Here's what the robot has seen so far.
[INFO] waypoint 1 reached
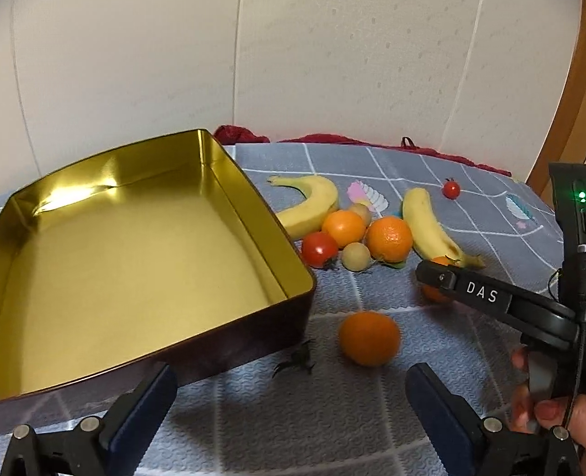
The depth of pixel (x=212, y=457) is 11 cm.
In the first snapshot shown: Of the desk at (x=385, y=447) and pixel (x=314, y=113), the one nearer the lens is the desk at (x=385, y=447).
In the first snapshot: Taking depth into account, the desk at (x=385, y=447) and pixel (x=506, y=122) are 67 cm apart.
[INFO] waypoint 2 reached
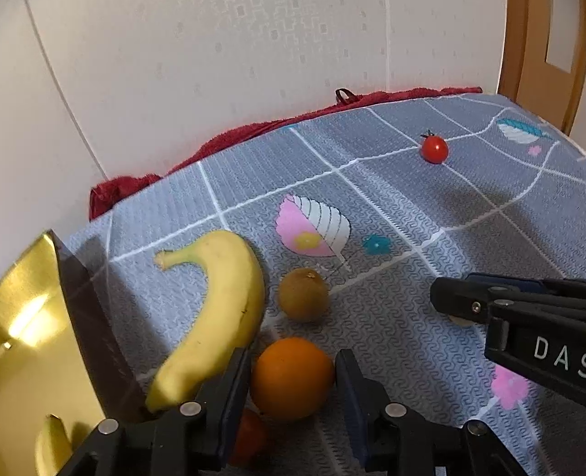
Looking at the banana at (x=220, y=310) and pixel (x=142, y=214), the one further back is pixel (x=142, y=214).
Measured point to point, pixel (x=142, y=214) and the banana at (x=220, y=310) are 16 cm apart.
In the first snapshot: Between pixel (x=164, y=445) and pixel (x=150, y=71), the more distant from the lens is pixel (x=150, y=71).
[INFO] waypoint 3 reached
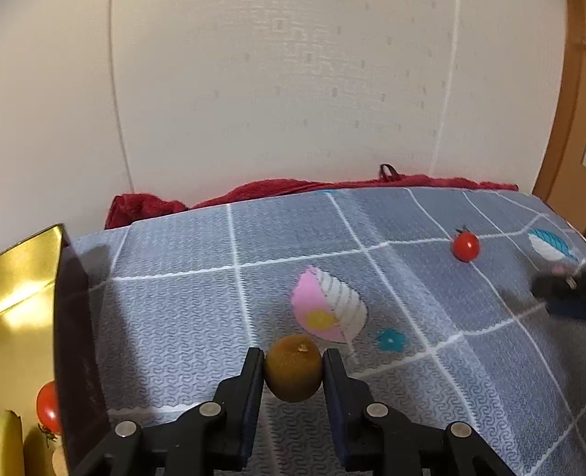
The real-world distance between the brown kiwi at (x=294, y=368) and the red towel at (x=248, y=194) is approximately 23 cm.
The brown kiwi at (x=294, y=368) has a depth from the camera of 10 cm.
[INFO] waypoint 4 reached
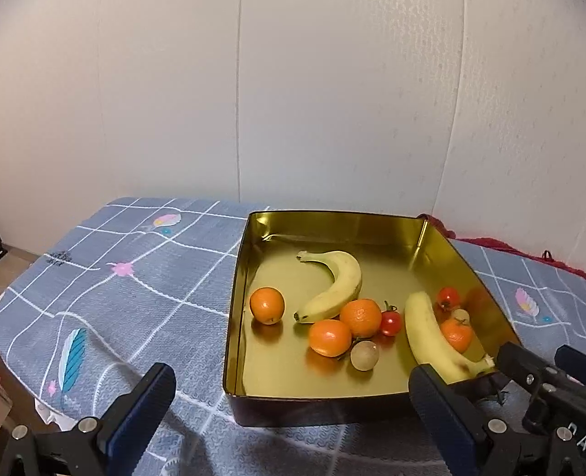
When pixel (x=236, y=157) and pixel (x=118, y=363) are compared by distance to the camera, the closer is pixel (x=118, y=363).
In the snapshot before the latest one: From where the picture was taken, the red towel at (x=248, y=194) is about 30 cm away.
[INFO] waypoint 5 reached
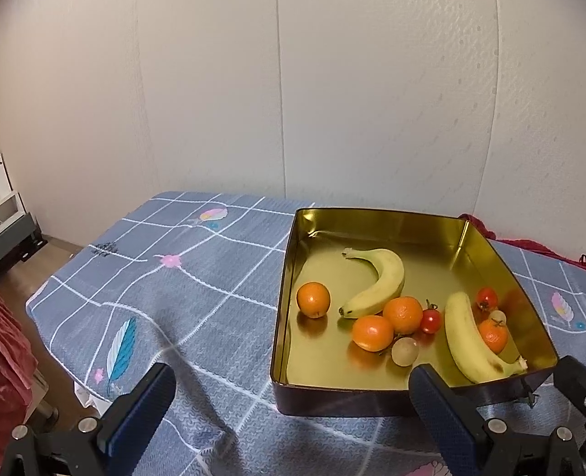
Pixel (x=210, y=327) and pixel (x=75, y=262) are 33 cm apart.
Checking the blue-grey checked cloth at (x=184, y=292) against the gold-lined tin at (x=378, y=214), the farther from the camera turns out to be the gold-lined tin.
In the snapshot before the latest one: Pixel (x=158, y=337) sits 24 cm from the camera.
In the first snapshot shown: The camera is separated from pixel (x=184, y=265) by 22 cm.
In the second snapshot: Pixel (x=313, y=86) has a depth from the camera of 32 cm.
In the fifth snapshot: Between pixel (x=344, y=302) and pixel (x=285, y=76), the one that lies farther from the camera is pixel (x=285, y=76).
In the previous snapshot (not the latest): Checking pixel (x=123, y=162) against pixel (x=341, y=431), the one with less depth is pixel (x=341, y=431).
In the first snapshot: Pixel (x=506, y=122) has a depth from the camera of 45 cm.
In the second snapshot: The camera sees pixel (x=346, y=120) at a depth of 30 cm.
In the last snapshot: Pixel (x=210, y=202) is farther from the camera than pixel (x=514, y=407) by 40 cm.
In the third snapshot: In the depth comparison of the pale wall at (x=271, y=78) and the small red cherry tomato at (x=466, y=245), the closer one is the small red cherry tomato.
